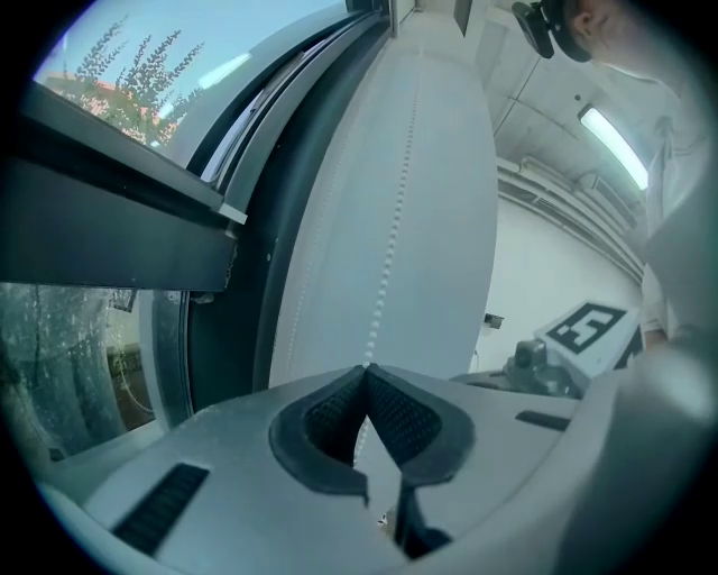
**Measure the surface at column 482, row 247 to the beads located at column 393, row 226, straight line. In cm, please. Don't guess: give "none" if it isn't shown.**
10.3 centimetres

